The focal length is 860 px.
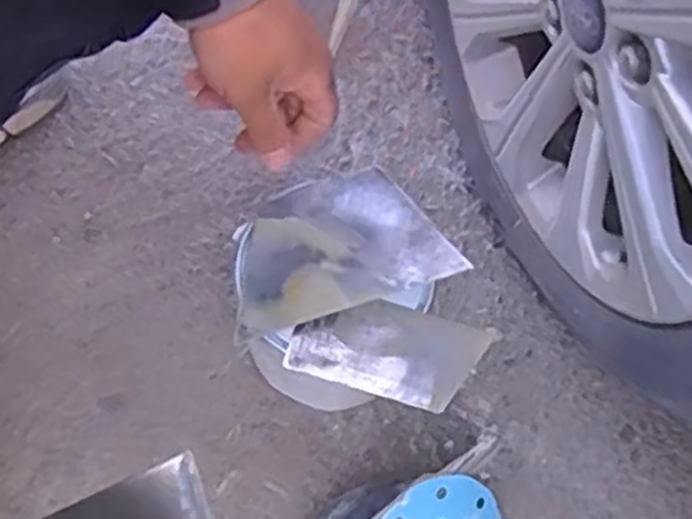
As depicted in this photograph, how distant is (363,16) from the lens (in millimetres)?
979

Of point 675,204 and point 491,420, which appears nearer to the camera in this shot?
point 675,204

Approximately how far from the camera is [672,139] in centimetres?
53.4

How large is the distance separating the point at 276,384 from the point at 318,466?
85 millimetres

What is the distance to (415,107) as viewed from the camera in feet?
3.017

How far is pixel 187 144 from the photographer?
89.4cm

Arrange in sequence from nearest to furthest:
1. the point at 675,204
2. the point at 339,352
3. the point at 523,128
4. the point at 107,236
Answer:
1. the point at 675,204
2. the point at 339,352
3. the point at 523,128
4. the point at 107,236

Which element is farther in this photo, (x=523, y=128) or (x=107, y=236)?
(x=107, y=236)

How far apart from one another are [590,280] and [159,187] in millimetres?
433

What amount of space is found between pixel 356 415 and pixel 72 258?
0.314 meters

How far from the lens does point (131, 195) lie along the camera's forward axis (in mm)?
868

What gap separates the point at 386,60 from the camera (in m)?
0.951

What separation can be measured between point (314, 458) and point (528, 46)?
414 mm

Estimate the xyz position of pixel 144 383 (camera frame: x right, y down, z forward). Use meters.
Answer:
(-0.186, 0.115, 0.795)

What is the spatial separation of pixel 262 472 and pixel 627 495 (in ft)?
1.086

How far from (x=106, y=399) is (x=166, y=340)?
0.249 ft

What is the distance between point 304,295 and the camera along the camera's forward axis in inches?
25.32

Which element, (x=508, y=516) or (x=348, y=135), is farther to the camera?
(x=348, y=135)

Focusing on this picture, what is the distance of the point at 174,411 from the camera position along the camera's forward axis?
0.787 metres

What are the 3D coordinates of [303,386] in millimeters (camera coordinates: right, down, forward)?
(-40, 118, 797)

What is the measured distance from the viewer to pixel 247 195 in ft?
2.872

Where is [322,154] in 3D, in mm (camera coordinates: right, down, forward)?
(-25, -109, 904)

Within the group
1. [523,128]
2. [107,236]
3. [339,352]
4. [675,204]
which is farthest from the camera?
[107,236]
